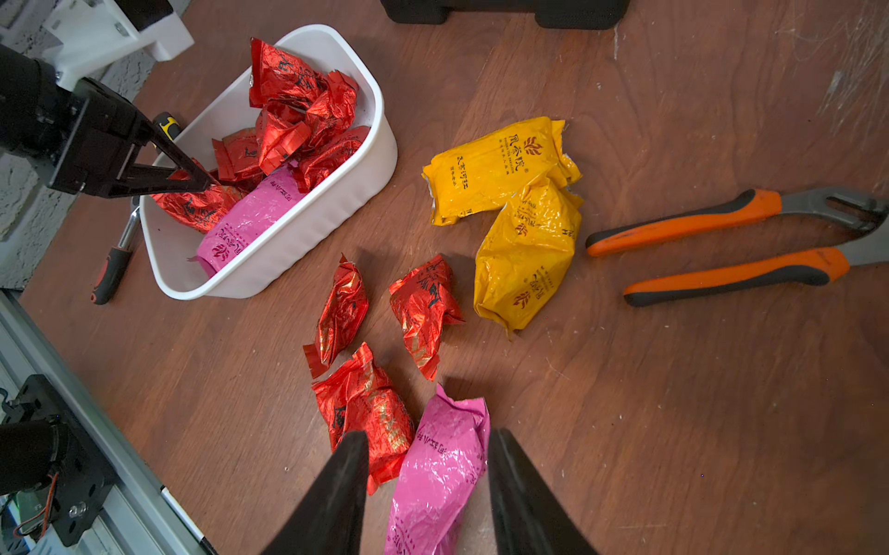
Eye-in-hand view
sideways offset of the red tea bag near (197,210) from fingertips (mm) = 227 to the left
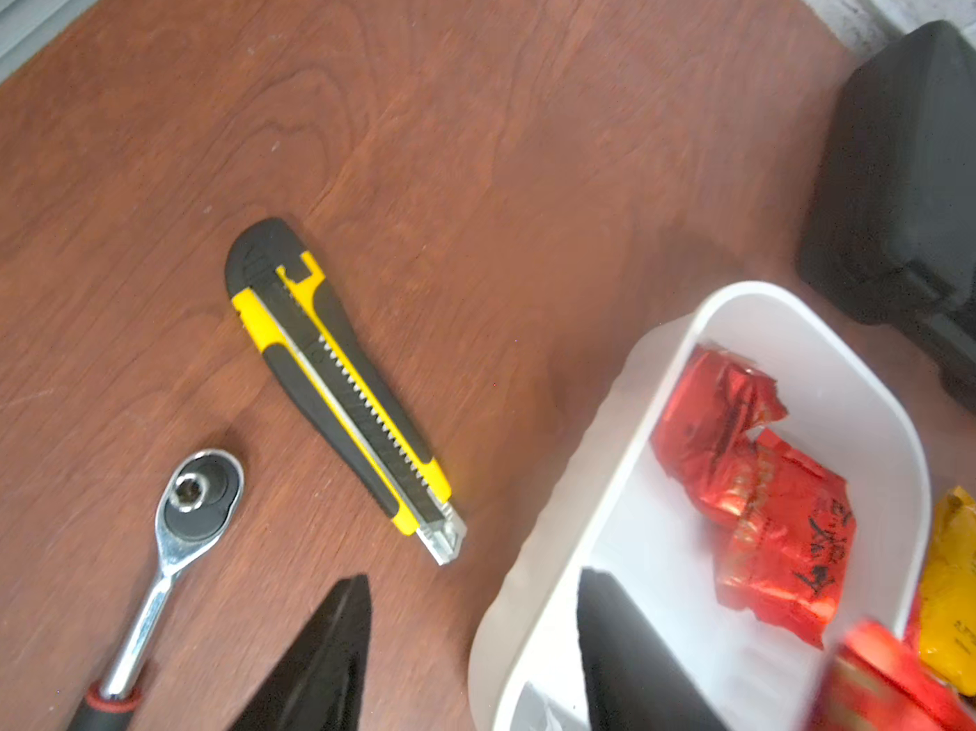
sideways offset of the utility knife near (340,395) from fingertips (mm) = 61 to the left
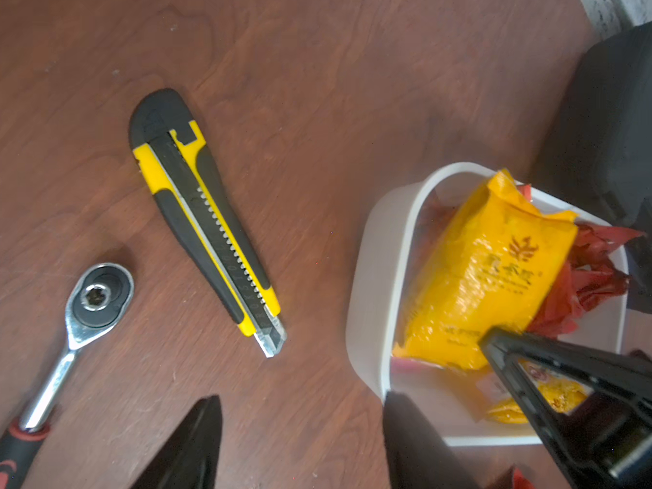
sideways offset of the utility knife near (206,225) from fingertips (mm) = 59 to the left
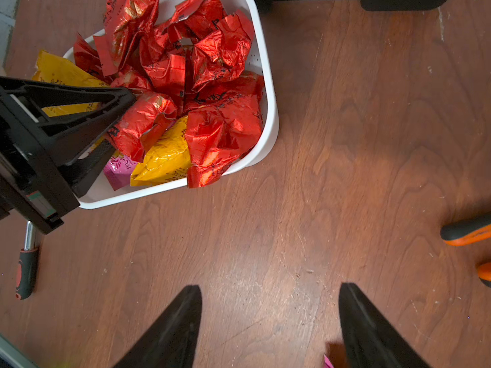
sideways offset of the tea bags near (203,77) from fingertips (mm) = 63 to the left
